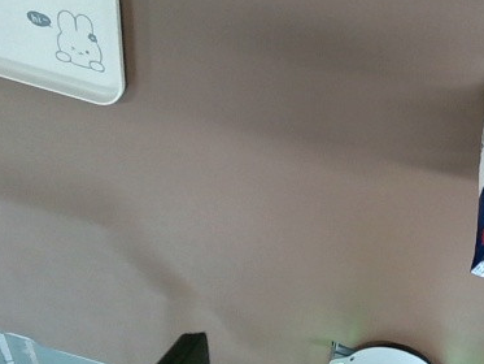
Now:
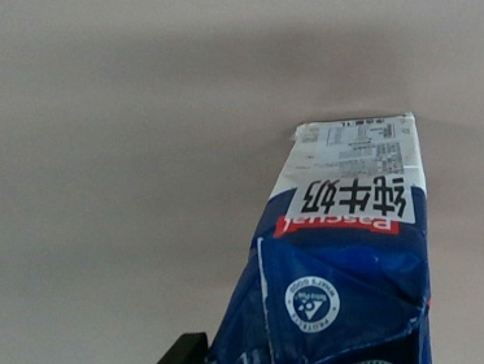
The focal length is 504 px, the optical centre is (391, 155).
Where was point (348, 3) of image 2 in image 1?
out of view
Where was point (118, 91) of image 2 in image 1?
[388, 27]
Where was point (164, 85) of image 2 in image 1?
[418, 30]
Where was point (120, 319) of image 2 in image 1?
[333, 168]
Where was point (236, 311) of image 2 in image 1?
out of view
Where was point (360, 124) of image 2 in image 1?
out of view
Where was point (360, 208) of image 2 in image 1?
out of view
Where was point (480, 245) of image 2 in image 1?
out of view
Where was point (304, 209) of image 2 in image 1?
out of view
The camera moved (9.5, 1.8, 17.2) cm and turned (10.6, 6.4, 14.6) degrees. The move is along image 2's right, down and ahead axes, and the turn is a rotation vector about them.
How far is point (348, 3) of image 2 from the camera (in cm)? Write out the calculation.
In image 1: out of view, so can't triangulate
Depth by eye: about 29.7 cm
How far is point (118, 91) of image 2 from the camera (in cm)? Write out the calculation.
In image 1: (388, 27)
Lens distortion: small
Corrected for the turn = (388, 27) rotated by (-10.6, -6.4, -14.6) degrees = (313, 133)
Parallax in x = 313 - 118 = 195 px
Pixels from centre = 313 - 391 = -78 px
Depth = (focal length * move right - pixels from centre * move ahead) / parallax = (504 * 9.5 - (-78) * 17.2) / 195 = (4788 - (-1341.6)) / 195 = 6129.6 / 195 = 31.4 cm
